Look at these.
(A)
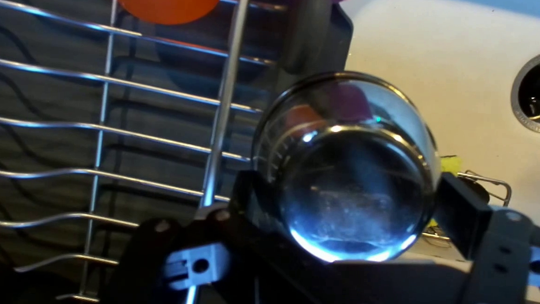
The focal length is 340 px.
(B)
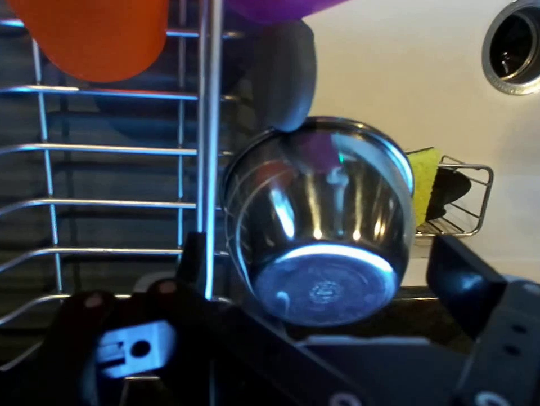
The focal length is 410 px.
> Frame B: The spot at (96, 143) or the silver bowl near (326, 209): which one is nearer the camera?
The silver bowl near (326, 209)
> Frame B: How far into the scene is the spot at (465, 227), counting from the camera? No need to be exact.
43 centimetres
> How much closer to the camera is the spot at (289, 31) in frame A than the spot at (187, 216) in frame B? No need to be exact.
10 centimetres
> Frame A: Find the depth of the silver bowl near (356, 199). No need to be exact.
14 centimetres
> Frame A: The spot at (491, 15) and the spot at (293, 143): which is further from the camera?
The spot at (491, 15)
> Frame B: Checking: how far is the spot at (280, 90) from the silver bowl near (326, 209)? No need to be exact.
5 centimetres
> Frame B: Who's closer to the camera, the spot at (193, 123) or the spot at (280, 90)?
The spot at (280, 90)
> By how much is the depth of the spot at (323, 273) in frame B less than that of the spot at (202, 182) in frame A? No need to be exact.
9 centimetres
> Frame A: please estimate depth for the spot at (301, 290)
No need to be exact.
8 centimetres
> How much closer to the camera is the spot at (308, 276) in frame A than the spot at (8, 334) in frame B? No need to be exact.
19 centimetres
